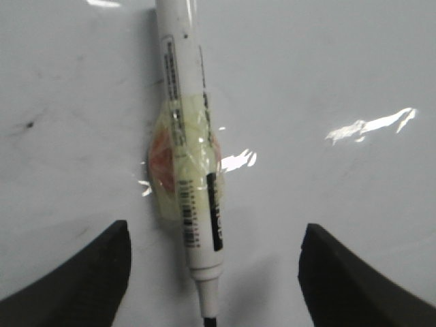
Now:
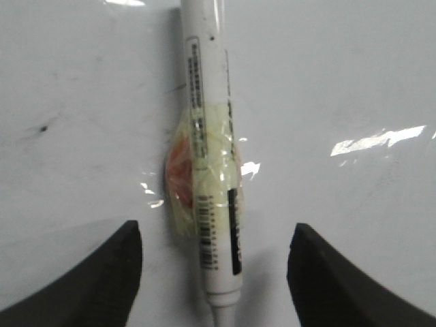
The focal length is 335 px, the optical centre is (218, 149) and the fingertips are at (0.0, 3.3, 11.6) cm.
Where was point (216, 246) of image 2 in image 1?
[197, 226]
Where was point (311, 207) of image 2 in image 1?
[292, 190]
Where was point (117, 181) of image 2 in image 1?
[102, 171]
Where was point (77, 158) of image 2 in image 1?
[63, 151]
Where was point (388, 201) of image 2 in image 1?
[363, 181]
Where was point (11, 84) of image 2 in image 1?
out of view
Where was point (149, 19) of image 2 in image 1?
[127, 19]
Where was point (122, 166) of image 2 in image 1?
[106, 157]
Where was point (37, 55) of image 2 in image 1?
[21, 56]
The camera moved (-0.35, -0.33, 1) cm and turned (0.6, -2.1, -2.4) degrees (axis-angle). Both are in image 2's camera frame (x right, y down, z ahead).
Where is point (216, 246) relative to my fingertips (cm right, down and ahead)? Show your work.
Same point in image 1: (197, 226)
Lens distortion: small
With the camera's turn undone = (197, 226) rotated by (-0.6, 2.1, 2.4) degrees = (206, 229)
Shift in y = 229 - 246 = -17 px
Pixels from centre = 229 - 149 = 80 px
Depth = (focal length * move down - pixels from centre * move ahead) / shift = (335 * (-0.33) - 80 * 1) / (-17) = (-110.55 - 80) / (-17) = -190.55 / (-17) = 11.2 cm
Right of the camera = (x - centre x) * depth / focal length = (216 - 218) * 11.2 / 335 = -0.1 cm
Down from the camera = (y - centre y) * depth / focal length = (246 - 149) * 11.2 / 335 = 3.2 cm
Offset = (right, down, depth) - fingertips = (-0.1, 3.2, 11.2) - (0.0, 3.3, 11.6) = (-0.1, -0.1, -0.4) cm
Between the fingers? yes
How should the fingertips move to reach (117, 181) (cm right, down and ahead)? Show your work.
Same point in image 1: (102, 171)
Lens distortion: small
With the camera's turn undone = (102, 171) rotated by (-0.6, 2.1, 2.4) degrees = (115, 170)
Shift in y = 170 - 181 = -11 px
Pixels from centre = 170 - 149 = 21 px
Depth = (focal length * move down - pixels from centre * move ahead) / shift = (335 * (-0.33) - 21 * 1) / (-11) = (-110.55 - 21) / (-11) = -131.55 / (-11) = 12.0 cm
Right of the camera = (x - centre x) * depth / focal length = (117 - 218) * 12.0 / 335 = -3.6 cm
Down from the camera = (y - centre y) * depth / focal length = (181 - 149) * 12.0 / 335 = 1.1 cm
Offset = (right, down, depth) - fingertips = (-3.6, 1.1, 12.0) - (0.0, 3.3, 11.6) = (-3.6, -2.2, 0.4) cm
Between the fingers? maybe
